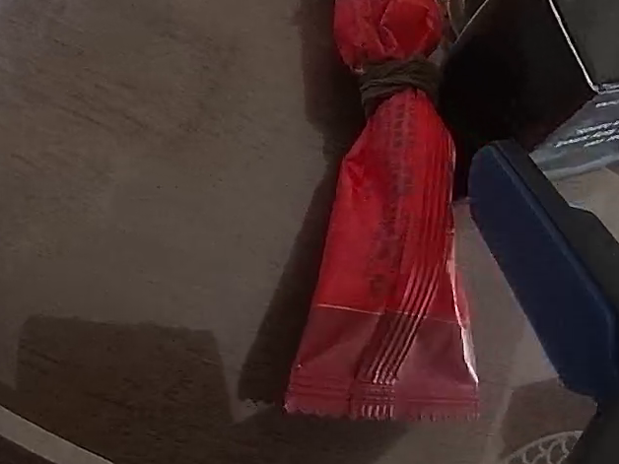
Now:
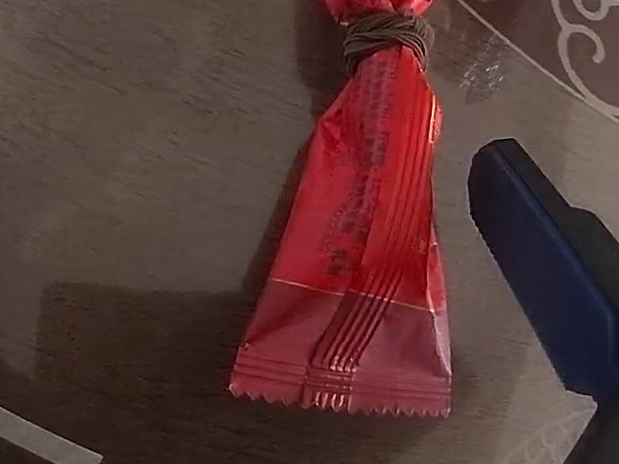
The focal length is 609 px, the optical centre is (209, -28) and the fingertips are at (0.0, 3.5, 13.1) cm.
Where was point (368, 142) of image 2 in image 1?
[394, 177]
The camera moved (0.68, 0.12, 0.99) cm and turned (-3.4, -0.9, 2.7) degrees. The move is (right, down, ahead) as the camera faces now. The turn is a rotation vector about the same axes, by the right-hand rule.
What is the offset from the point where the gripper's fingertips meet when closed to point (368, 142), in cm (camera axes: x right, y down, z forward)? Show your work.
Same point in image 1: (394, 177)
Lens distortion: too large to triangulate
Depth ≈ 10.7 cm
Right of the camera ≈ 3.0 cm
Down from the camera ≈ 3.2 cm
Offset = (right, down, depth) − fingertips = (3.0, 3.2, 10.7) − (0.0, 3.5, 13.1) = (3.0, -0.3, -2.4) cm
Would the fingertips close on that exact spot? maybe
